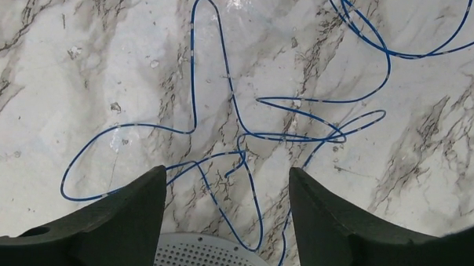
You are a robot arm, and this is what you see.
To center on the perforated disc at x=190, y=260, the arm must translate left.
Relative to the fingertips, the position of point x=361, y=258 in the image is lower.
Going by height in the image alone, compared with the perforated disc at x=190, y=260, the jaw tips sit higher.
